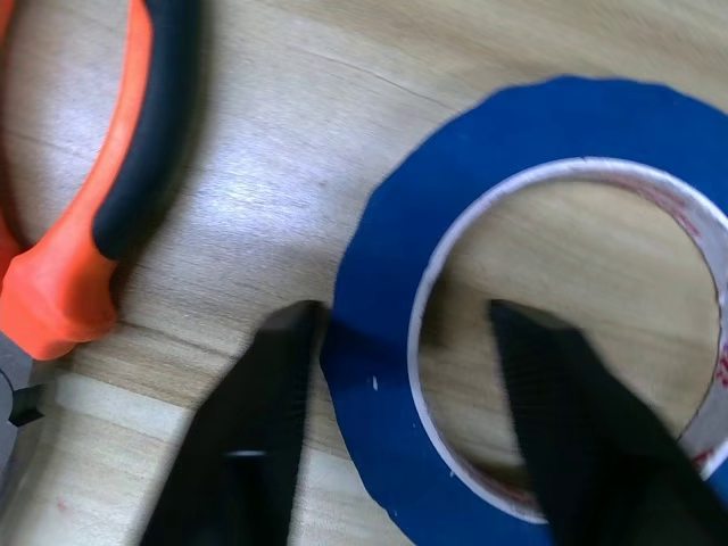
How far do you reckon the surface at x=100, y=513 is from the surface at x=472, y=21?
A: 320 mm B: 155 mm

B

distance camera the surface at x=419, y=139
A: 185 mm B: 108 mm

B

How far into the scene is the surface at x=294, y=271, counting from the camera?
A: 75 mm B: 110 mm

B

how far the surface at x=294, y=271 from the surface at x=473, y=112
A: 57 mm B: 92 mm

A

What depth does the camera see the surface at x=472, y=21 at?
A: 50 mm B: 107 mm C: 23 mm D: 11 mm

B

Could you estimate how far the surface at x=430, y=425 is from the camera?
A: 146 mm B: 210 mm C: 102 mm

C

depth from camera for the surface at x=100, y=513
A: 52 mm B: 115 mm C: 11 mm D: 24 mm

B

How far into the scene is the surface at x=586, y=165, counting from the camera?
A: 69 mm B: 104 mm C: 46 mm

B

